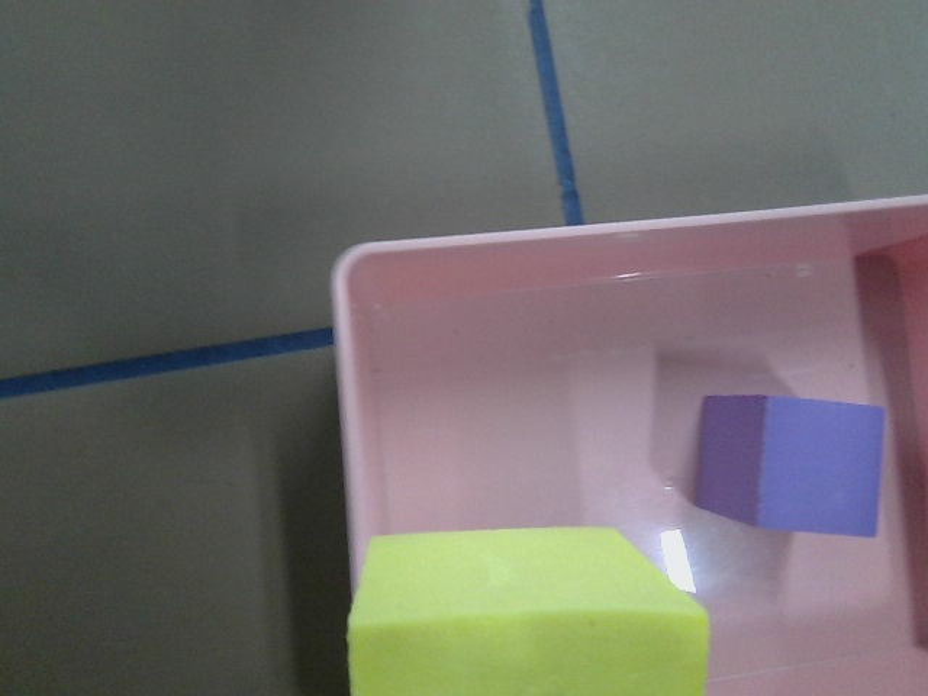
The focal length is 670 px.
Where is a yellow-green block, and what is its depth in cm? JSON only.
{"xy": [522, 616], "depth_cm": 13.4}
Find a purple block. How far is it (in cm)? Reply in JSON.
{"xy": [798, 464], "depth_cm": 31.6}
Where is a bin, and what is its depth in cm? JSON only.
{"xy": [364, 437], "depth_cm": 28.3}
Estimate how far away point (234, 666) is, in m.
0.341
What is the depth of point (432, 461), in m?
0.355
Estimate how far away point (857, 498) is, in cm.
31.8
